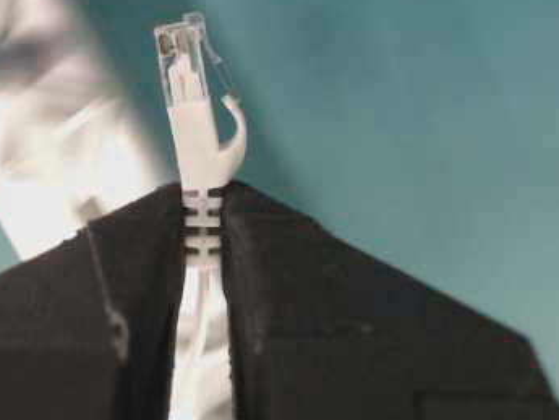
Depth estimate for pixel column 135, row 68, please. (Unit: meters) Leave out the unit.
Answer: 0.225
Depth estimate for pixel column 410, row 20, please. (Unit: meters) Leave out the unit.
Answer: 0.227
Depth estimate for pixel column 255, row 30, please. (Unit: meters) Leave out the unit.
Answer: 0.225
